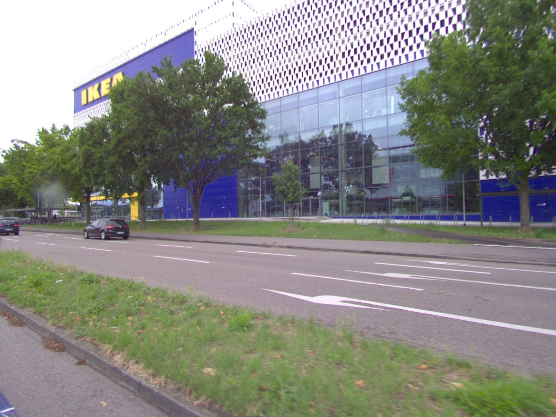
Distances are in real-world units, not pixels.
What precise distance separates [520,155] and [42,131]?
52.3m

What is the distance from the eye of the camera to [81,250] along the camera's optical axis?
14447 mm

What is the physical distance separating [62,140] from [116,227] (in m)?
32.8

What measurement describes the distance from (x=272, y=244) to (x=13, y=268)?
1211 cm

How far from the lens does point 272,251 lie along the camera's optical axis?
15.5 m

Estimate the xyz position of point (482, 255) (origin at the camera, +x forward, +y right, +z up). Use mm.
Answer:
(12830, 7227, -1618)

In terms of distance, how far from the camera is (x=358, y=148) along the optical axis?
5439 cm

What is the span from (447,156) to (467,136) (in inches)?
88.0

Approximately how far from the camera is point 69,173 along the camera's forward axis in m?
37.9

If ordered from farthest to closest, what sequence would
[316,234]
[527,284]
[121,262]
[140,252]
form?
[316,234]
[140,252]
[121,262]
[527,284]

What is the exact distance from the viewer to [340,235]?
2081 cm

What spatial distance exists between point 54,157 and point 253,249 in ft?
131

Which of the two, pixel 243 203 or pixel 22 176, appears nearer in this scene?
pixel 22 176

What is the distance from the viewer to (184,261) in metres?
10.5

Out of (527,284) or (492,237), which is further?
(492,237)

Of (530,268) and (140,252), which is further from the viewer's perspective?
(140,252)

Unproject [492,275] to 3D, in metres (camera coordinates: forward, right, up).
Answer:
(8.74, 5.14, -1.57)

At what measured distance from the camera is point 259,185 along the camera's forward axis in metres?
67.1

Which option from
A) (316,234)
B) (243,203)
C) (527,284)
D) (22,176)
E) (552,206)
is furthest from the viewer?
(243,203)

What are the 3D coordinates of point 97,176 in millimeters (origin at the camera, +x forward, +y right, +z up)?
(31453, -16915, 2908)

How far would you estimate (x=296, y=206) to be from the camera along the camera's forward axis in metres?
24.7

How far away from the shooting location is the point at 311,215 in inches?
1660

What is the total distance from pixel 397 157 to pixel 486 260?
26.0 metres
